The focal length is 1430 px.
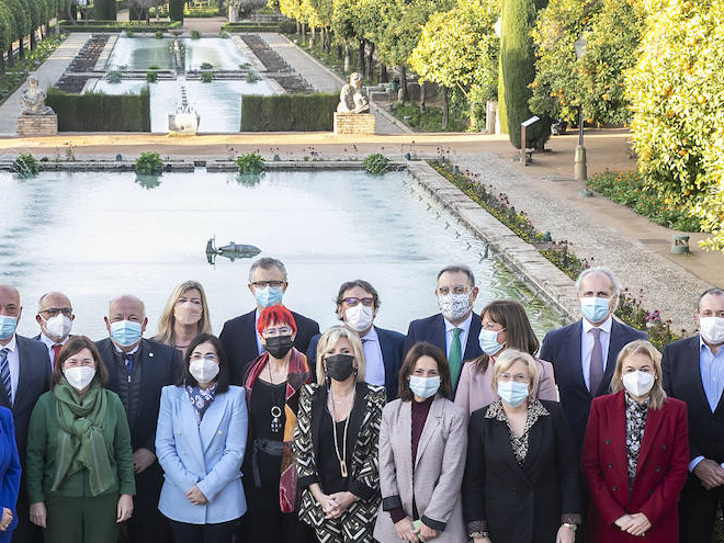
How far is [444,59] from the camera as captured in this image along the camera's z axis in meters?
31.9

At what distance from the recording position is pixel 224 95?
44.7 m

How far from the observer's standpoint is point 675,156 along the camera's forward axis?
14.2m

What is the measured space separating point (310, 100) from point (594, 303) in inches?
1107

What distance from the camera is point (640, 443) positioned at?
640cm

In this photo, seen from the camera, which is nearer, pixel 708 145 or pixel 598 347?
pixel 598 347

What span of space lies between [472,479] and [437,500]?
0.61ft

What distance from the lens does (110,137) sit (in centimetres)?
3277

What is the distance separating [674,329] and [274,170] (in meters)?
14.0

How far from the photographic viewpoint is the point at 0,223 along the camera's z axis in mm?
22459

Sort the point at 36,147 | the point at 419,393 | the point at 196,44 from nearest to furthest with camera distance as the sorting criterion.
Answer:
the point at 419,393
the point at 36,147
the point at 196,44

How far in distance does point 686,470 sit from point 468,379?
1.10m

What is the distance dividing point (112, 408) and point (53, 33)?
68317mm

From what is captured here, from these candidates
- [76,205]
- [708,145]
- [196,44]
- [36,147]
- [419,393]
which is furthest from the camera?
[196,44]

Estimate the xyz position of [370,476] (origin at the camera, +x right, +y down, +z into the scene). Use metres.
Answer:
(0.04, 0.95, 6.59)

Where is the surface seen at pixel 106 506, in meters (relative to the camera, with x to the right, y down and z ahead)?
(-1.21, 1.11, 6.64)

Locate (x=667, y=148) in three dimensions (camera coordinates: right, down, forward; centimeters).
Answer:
(293, -117, 1404)

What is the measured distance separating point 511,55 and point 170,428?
25021 mm

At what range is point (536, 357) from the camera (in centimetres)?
698

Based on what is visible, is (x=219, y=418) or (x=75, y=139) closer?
(x=219, y=418)

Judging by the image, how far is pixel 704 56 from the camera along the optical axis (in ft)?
42.3

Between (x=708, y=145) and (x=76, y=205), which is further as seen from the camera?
(x=76, y=205)

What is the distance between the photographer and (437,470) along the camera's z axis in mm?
6399
